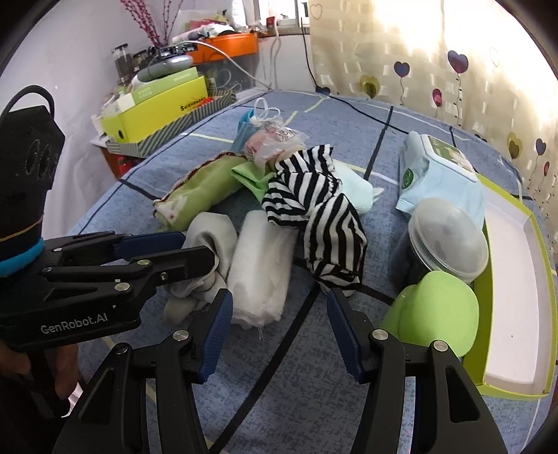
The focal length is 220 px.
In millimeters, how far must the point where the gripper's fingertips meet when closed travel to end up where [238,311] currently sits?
29

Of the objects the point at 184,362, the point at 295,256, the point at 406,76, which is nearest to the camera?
the point at 184,362

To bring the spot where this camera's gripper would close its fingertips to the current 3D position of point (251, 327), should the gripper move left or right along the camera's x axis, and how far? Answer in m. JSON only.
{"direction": "left", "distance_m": 0.020}

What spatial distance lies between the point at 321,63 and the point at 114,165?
39.37 inches

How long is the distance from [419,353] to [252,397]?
4.14 inches

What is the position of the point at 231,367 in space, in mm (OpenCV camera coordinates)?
(-32, 89, 125)

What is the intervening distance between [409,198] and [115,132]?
0.592 m

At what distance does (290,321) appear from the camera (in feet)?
0.478

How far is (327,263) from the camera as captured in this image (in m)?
0.140

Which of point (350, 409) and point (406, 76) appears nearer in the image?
point (350, 409)

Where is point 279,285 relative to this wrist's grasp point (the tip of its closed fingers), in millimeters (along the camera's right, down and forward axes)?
(0, -4, 14)

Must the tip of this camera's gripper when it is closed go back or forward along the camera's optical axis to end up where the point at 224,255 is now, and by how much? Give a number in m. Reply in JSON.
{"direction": "forward", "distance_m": 0.027}

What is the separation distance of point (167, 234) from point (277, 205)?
9.3 cm

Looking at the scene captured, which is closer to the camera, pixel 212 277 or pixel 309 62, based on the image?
pixel 212 277

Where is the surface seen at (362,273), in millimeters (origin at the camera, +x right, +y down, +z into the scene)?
(67, 28, 160)

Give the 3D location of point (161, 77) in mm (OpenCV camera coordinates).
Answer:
(-291, -400, 364)

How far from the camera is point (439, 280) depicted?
93 mm

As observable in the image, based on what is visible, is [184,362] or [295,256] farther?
[295,256]

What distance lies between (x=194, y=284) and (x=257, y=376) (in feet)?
0.245

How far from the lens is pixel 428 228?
117mm

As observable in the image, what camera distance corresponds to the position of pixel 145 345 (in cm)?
13.4

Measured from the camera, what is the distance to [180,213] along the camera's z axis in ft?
0.592

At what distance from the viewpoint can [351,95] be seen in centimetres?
48.7

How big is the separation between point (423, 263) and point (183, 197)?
0.670 ft

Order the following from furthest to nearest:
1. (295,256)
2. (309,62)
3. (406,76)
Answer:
(309,62), (406,76), (295,256)

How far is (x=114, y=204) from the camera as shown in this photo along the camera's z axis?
0.825ft

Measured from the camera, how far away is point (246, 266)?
0.152 m
